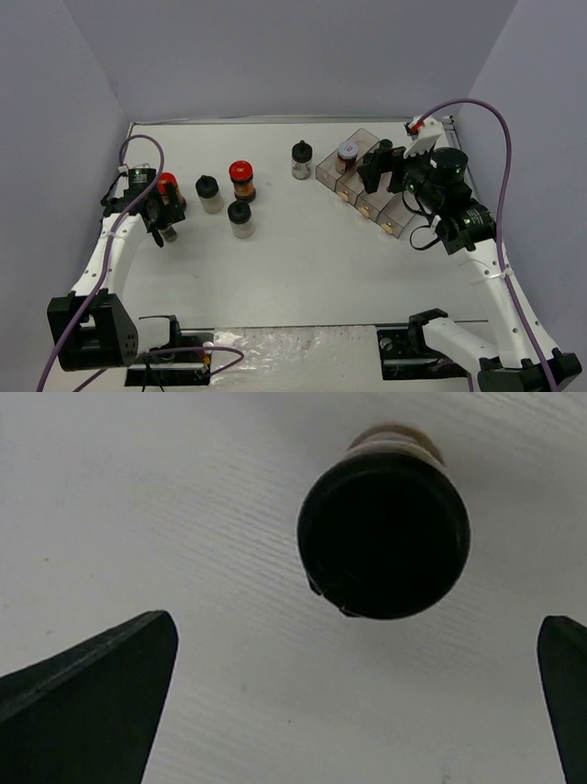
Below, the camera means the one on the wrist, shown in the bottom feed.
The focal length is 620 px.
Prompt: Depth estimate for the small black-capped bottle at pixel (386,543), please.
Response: About 14.1 centimeters

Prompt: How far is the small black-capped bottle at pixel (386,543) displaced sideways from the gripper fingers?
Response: Right 0.7 centimeters

